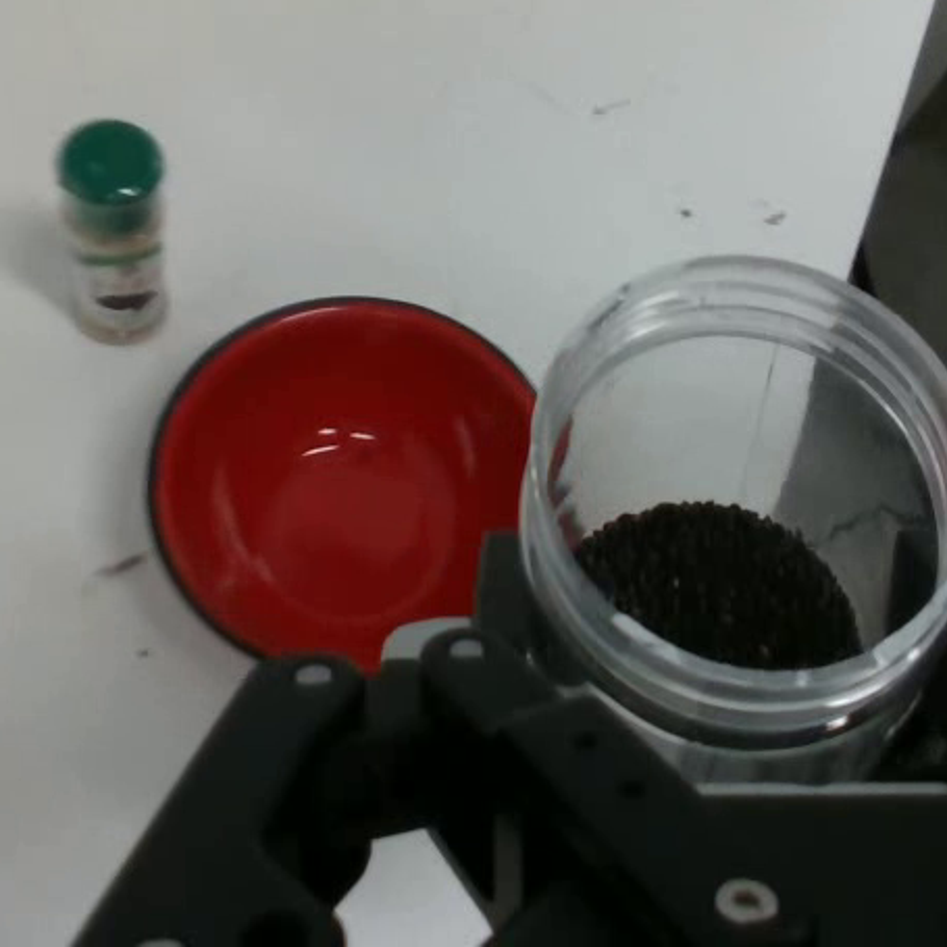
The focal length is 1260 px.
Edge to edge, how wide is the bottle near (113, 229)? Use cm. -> Roughly 3.5 centimetres
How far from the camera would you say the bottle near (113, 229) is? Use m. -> Roughly 0.458 metres
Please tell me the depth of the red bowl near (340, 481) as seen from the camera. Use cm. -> Roughly 51.7 centimetres
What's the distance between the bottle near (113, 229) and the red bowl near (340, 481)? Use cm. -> Roughly 13.2 centimetres
